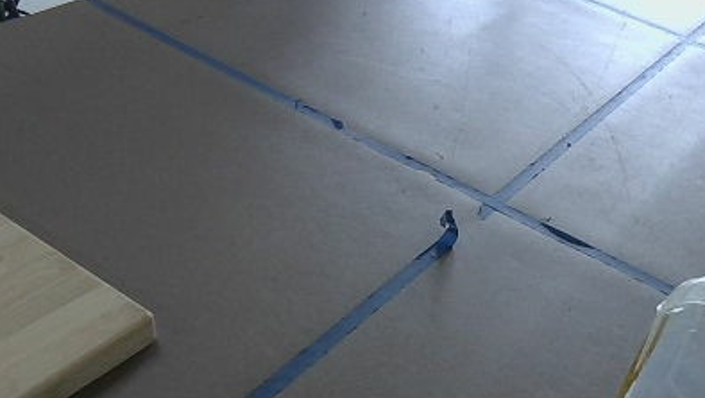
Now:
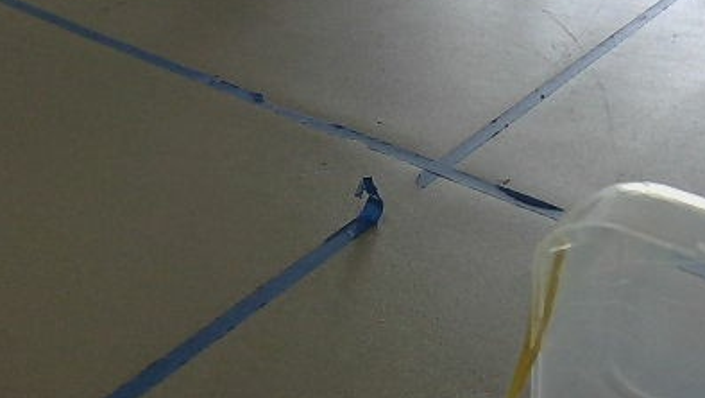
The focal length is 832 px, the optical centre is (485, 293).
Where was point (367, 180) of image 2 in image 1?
[448, 212]
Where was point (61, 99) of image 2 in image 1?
[169, 109]
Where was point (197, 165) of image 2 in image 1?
[299, 183]
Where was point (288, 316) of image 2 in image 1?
[397, 320]
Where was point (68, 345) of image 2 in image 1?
[233, 331]
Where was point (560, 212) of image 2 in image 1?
[592, 250]
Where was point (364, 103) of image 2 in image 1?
[425, 137]
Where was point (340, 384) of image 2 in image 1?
[445, 377]
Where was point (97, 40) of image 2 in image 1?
[185, 52]
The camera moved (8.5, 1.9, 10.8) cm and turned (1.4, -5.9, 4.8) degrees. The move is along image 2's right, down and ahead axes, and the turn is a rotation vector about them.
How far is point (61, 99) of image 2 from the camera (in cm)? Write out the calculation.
In image 1: (169, 109)
Lens distortion: small
Without the rotation = (169, 109) rotated by (-1.4, 5.9, -4.8) degrees = (252, 158)
Parallax in x = 252 - 61 = 191 px
Pixels from centre = 252 - 485 = -233 px
Depth = (focal length * move right - pixels from centre * move ahead) / parallax = (832 * 8.5 - (-233) * 10.8) / 191 = (7072 - (-2516.4)) / 191 = 9588.4 / 191 = 50.2 cm
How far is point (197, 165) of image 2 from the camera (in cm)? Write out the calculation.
In image 1: (299, 183)
Lens distortion: small
Without the rotation = (299, 183) rotated by (-1.4, 5.9, -4.8) degrees = (380, 217)
Parallax in x = 380 - 197 = 183 px
Pixels from centre = 380 - 485 = -105 px
Depth = (focal length * move right - pixels from centre * move ahead) / parallax = (832 * 8.5 - (-105) * 10.8) / 183 = (7072 - (-1134)) / 183 = 8206 / 183 = 44.8 cm
